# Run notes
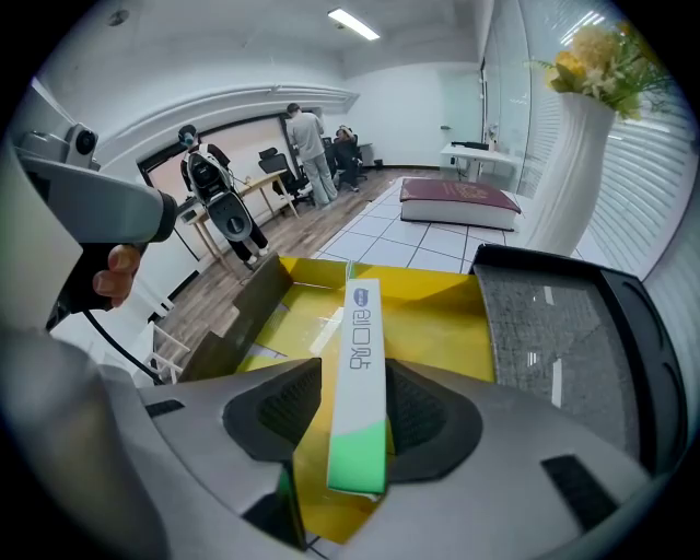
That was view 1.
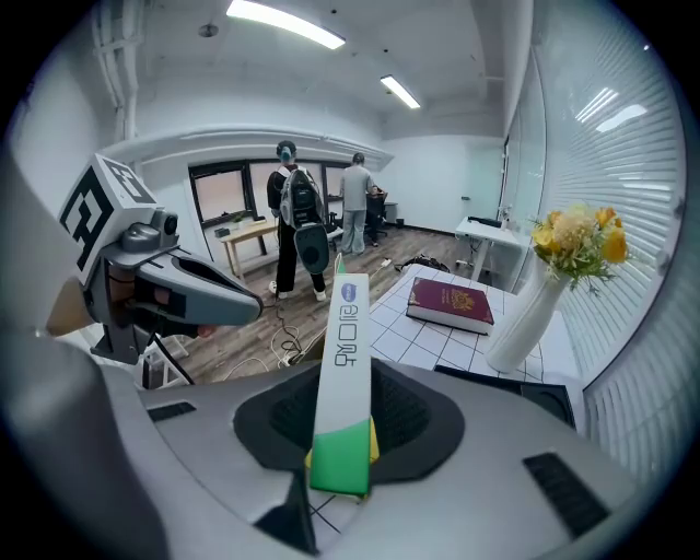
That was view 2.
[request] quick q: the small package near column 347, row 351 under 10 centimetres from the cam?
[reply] Yes.
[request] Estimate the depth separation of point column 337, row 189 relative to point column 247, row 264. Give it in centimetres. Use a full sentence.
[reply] The front-to-back separation from point column 247, row 264 back to point column 337, row 189 is 114 centimetres.
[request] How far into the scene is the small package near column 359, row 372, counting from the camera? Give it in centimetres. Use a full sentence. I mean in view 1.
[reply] Seen from the camera, the small package near column 359, row 372 lies at a depth of 7 centimetres.
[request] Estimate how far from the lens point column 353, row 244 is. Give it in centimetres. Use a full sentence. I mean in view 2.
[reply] Point column 353, row 244 sits 285 centimetres from the camera.
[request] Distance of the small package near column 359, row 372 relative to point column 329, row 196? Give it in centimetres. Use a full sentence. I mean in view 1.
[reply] Point column 329, row 196 and the small package near column 359, row 372 sit about 296 centimetres from each other.
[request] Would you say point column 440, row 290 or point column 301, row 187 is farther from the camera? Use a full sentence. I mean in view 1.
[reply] Checking point column 440, row 290 against point column 301, row 187, the farther from the camera turns out to be point column 301, row 187.
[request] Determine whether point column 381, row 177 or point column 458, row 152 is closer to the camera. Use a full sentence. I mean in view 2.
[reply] Of point column 381, row 177 and point column 458, row 152, the shallower in depth is point column 458, row 152.
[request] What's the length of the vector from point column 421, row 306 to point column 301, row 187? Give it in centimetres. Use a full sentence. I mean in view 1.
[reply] Measured in 3D, the distance from point column 421, row 306 to point column 301, row 187 is 304 centimetres.
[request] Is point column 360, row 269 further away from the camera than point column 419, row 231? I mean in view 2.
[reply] No.
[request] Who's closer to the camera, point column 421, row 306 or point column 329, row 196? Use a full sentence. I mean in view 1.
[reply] Of point column 421, row 306 and point column 329, row 196, nearest the camera position is point column 421, row 306.
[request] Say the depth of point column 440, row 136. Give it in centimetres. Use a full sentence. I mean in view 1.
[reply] Along the camera's viewing axis, point column 440, row 136 is 260 centimetres out.
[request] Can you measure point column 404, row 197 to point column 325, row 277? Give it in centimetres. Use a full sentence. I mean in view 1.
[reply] Between point column 404, row 197 and point column 325, row 277, the distance is 20 centimetres.
